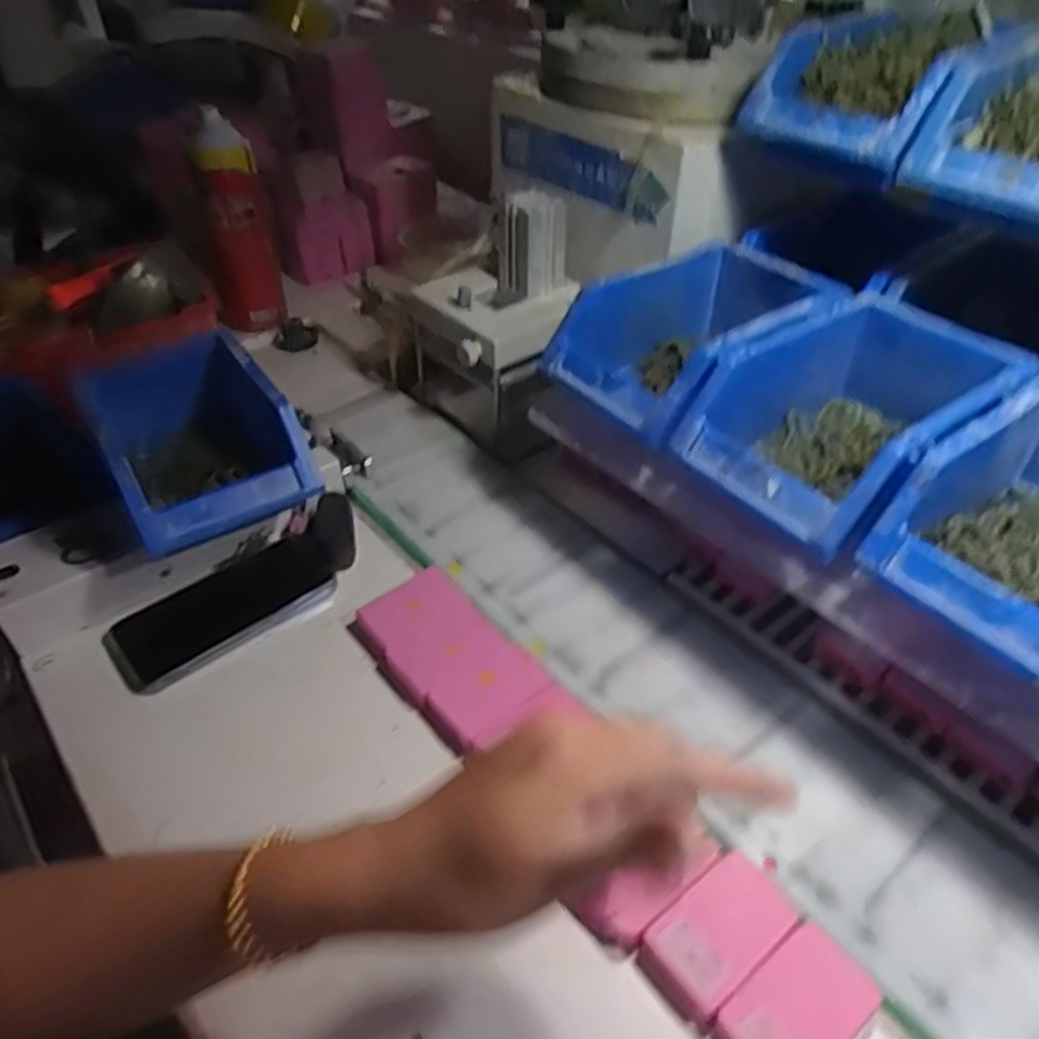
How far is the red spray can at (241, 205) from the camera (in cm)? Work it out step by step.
Edges: (216, 108), (257, 332)
Real size across the line of sight ≈ 23.5 cm
Size in the image = √((257 - 216)² + (332 - 108)²) = 228 px
Focal length ≈ 770 px
Depth = focal length · real size / size in the image = 770 · 23.5 / 228 = 79.4 cm
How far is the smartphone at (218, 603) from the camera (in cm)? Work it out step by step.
Edges: (115, 666), (320, 555)
Real size across the line of sight ≈ 16.6 cm
Size in the image = √((320 - 115)² + (666 - 555)²) = 233 px
Depth = focal length · real size / size in the image = 770 · 16.6 / 233 = 54.9 cm
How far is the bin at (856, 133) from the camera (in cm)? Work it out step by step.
Edges: (890, 12), (803, 167)
Real size across the line of sight ≈ 11.8 cm
Size in the image = √((890 - 803)² + (167 - 12)²) = 178 px
Depth = focal length · real size / size in the image = 770 · 11.8 / 178 = 51.0 cm
